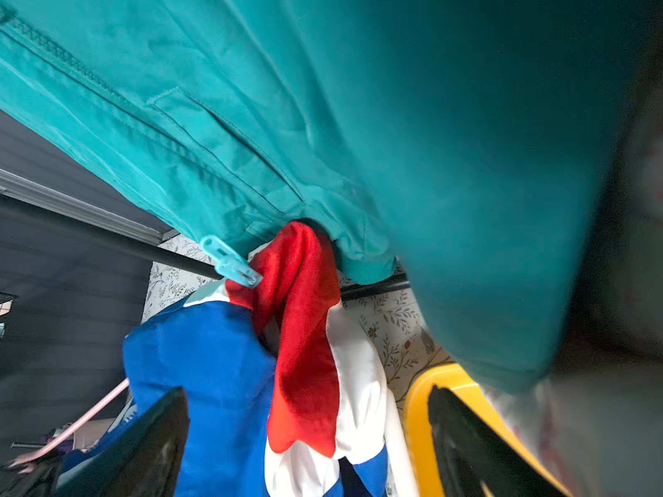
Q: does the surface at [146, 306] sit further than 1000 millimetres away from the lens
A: No
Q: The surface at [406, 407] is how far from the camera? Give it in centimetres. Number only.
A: 28.1
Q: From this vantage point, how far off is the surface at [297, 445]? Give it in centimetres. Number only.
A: 22.6
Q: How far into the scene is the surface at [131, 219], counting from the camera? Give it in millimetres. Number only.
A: 736
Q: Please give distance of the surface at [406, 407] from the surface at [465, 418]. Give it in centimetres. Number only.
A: 22.9
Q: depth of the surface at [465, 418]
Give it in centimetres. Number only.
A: 7.9
